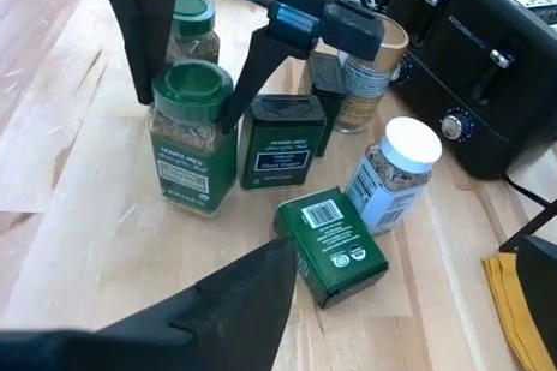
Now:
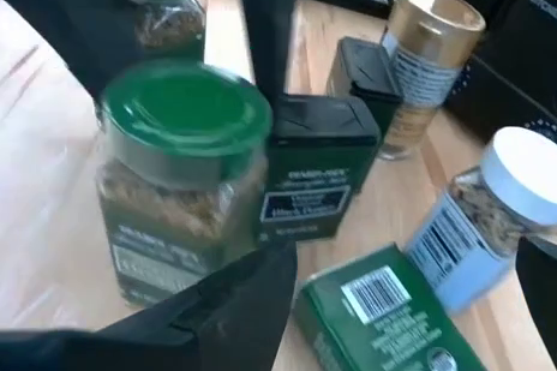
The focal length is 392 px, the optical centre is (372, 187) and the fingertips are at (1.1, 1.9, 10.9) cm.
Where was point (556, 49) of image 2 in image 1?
[466, 57]
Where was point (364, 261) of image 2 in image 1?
[316, 195]
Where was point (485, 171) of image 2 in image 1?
[381, 143]
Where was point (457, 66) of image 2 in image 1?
[389, 71]
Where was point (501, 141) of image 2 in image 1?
[393, 127]
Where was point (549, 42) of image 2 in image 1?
[462, 52]
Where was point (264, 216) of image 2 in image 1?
[257, 168]
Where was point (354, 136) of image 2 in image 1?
[309, 120]
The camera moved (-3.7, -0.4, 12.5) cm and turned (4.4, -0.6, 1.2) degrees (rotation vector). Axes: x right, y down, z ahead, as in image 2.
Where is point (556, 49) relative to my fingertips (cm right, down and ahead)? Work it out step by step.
In image 1: (466, 57)
Lens distortion: small
With the camera's turn undone = (466, 57) rotated by (-4.4, 0.6, -1.2) degrees = (466, 87)
Parallax in x = 466 - 556 = -90 px
Pixels from centre = 466 - 372 = 94 px
Depth = (focal length * move right - pixels from centre * move ahead) / parallax = (392 * (-3.7) - 94 * 12.5) / (-90) = (-1450.4 - 1175) / (-90) = -2625.4 / (-90) = 29.2 cm
Right of the camera ≈ 13.8 cm
Down from the camera ≈ -10.4 cm
Offset = (right, down, depth) - fingertips = (13.8, -10.4, 29.2) - (1.1, 1.9, 10.9) = (12.7, -12.3, 18.3) cm
Between the fingers? no
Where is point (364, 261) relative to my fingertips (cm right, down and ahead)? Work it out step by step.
In image 1: (316, 195)
Lens distortion: small
With the camera's turn undone = (316, 195) rotated by (-4.4, 0.6, -1.2) degrees = (320, 226)
Parallax in x = 320 - 364 = -44 px
Pixels from centre = 320 - 372 = -52 px
Depth = (focal length * move right - pixels from centre * move ahead) / parallax = (392 * (-3.7) - (-52) * 12.5) / (-44) = (-1450.4 - (-650)) / (-44) = -800.4 / (-44) = 18.2 cm
Right of the camera = (x - centre x) * depth / focal length = (364 - 372) * 18.2 / 392 = -0.4 cm
Down from the camera = (y - centre y) * depth / focal length = (261 - 187) * 18.2 / 392 = 3.4 cm
Offset = (right, down, depth) - fingertips = (-0.4, 3.4, 18.2) - (1.1, 1.9, 10.9) = (-1.5, 1.5, 7.3) cm
Between the fingers? no
